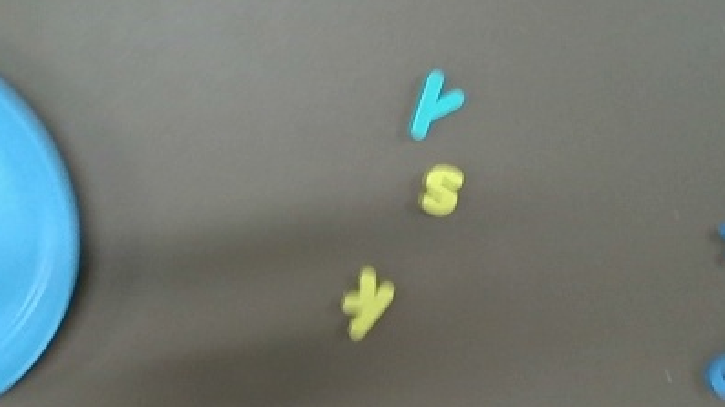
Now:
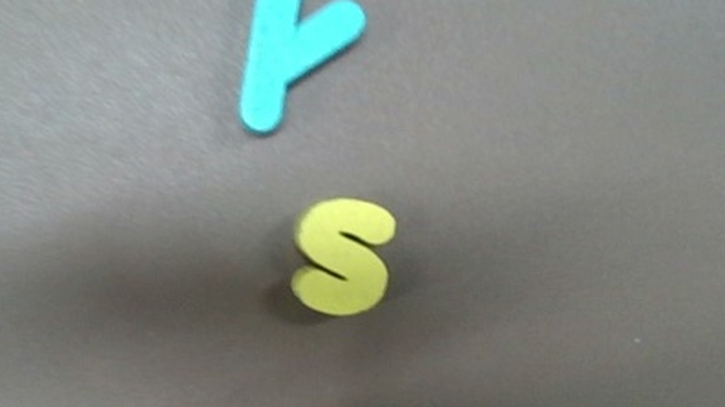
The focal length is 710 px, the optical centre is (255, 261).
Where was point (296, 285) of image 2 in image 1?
[420, 201]
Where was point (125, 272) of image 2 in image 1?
[354, 188]
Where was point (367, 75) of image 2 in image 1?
[461, 121]
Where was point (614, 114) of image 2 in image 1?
[559, 148]
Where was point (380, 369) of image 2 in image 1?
[448, 241]
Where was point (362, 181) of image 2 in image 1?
[452, 163]
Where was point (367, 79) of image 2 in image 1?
[461, 123]
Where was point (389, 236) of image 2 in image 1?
[461, 187]
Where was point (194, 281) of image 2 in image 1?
[380, 195]
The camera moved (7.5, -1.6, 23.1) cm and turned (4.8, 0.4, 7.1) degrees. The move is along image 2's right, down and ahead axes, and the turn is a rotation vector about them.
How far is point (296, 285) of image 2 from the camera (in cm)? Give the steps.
In image 1: (420, 201)
Lens distortion: small
With the camera's turn undone = (420, 201) rotated by (-4.8, -0.4, -7.1) degrees = (409, 241)
Shift in x = 409 − 296 = 113 px
Pixels from centre = 409 − 255 = 154 px
Depth = (focal length × move right − pixels from centre × move ahead) / shift = (710 × 7.5 − 154 × 23.1) / 113 = (5325 − 3557.4) / 113 = 1767.6 / 113 = 15.6 cm
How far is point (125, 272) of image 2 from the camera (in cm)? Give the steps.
In image 1: (354, 188)
Lens distortion: small
With the camera's turn undone = (354, 188) rotated by (-4.8, -0.4, -7.1) degrees = (342, 236)
Shift in x = 342 − 125 = 217 px
Pixels from centre = 342 − 255 = 87 px
Depth = (focal length × move right − pixels from centre × move ahead) / shift = (710 × 7.5 − 87 × 23.1) / 217 = (5325 − 2009.7) / 217 = 3315.3 / 217 = 15.3 cm
